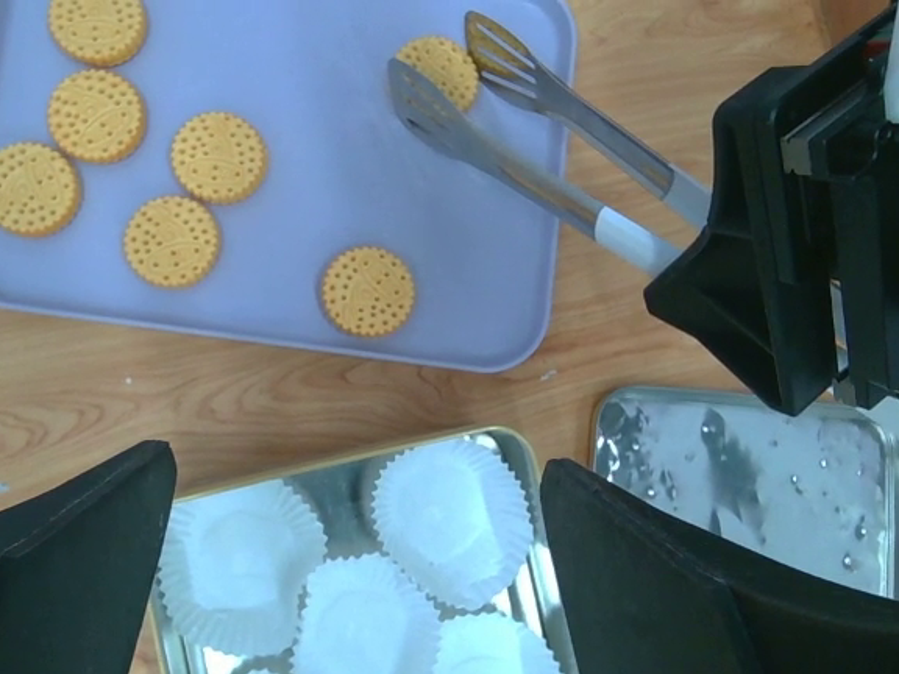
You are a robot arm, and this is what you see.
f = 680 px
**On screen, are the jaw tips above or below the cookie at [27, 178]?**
Below

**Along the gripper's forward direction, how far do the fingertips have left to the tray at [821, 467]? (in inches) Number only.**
5.0

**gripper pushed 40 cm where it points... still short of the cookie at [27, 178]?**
No

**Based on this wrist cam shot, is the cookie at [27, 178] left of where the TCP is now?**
Yes

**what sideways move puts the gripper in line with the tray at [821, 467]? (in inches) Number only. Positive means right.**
10.2

